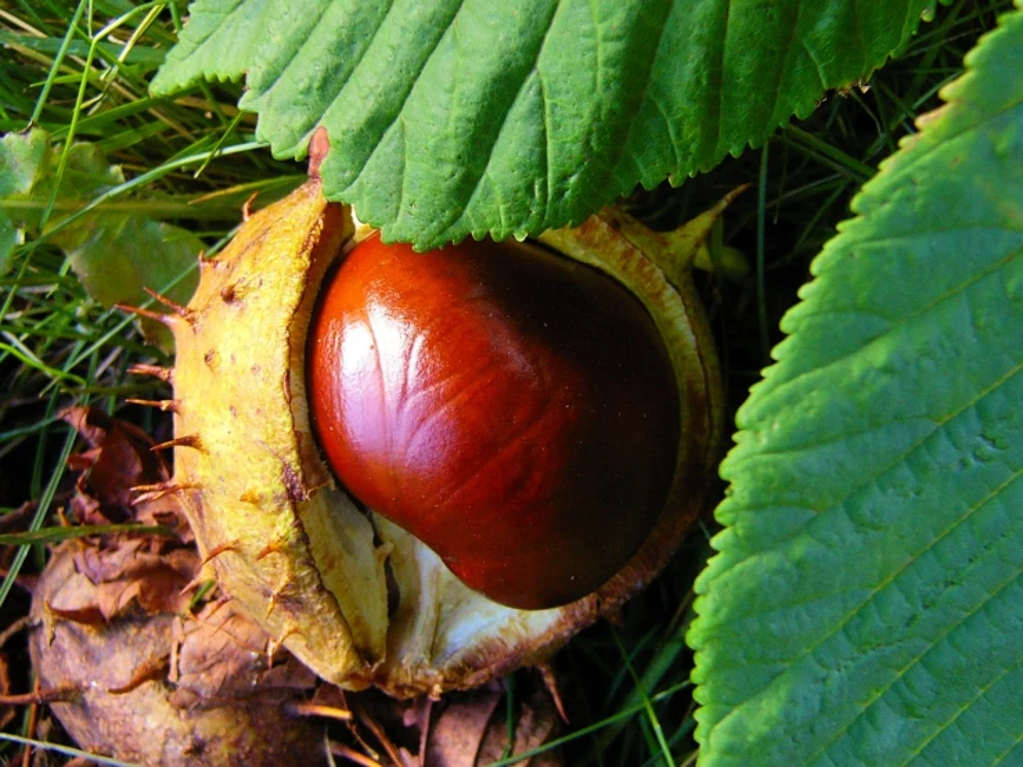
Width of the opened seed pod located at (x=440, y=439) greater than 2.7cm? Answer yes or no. yes
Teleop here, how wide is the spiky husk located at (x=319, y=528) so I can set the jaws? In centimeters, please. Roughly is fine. around 5cm
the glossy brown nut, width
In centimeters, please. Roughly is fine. around 4cm
